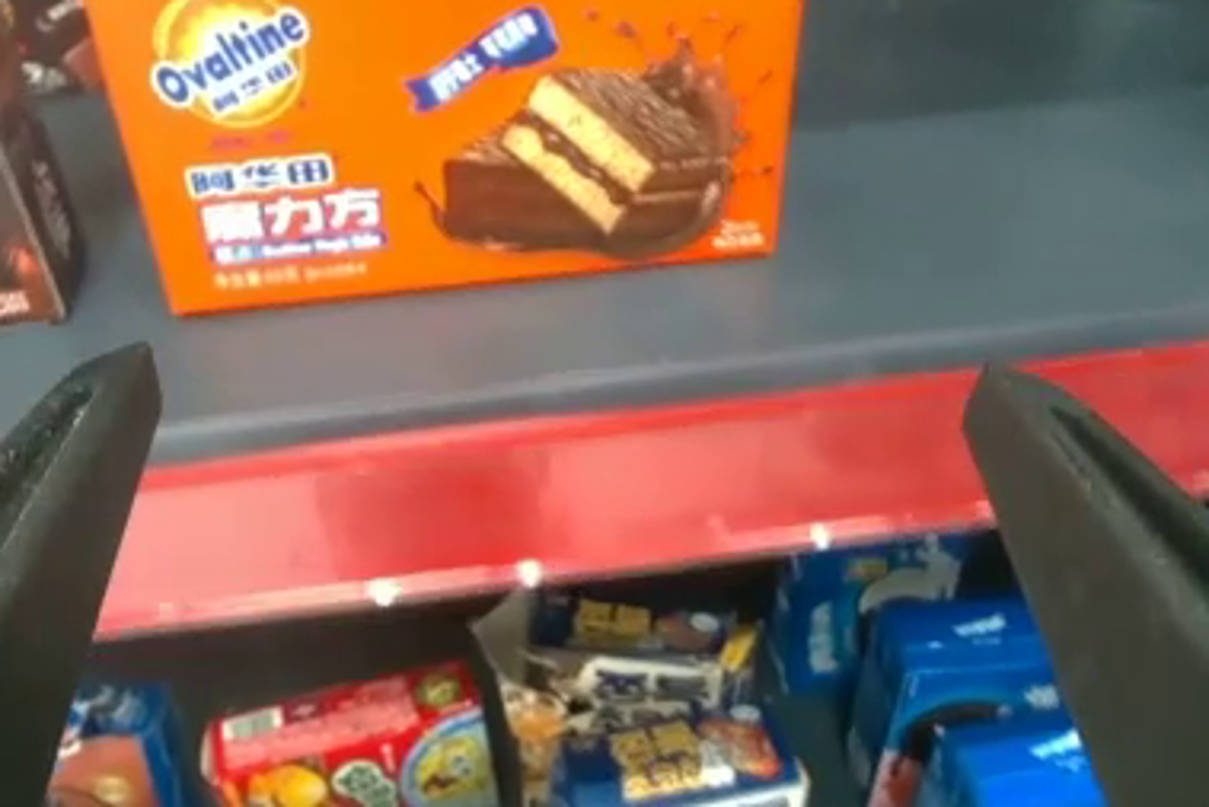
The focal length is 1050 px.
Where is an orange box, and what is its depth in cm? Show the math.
Position in the image: (454, 68)
Edge pixels: (119, 114), (795, 47)
Size in the image = √((795 - 119)² + (114 - 47)²) = 679 px
Physical size ≈ 17.5 cm
Distance = focal length · physical size / size in the image = 1050 · 17.5 / 679 = 27.1 cm
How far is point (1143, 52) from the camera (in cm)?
41.1
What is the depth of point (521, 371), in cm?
27.5
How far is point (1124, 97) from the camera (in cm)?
38.1
